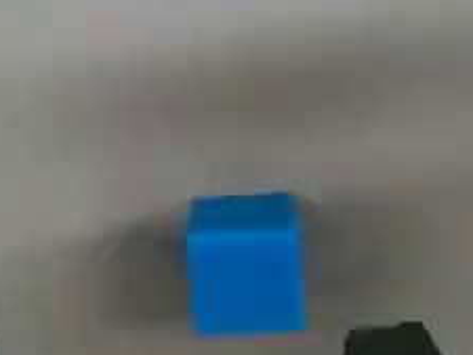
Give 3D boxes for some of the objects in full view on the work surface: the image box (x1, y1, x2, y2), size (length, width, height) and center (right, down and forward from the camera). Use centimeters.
1. blue cube: [187, 193, 305, 336], [3.7, 3.4, 3.6], [0.3, 2.5, 27.2] cm

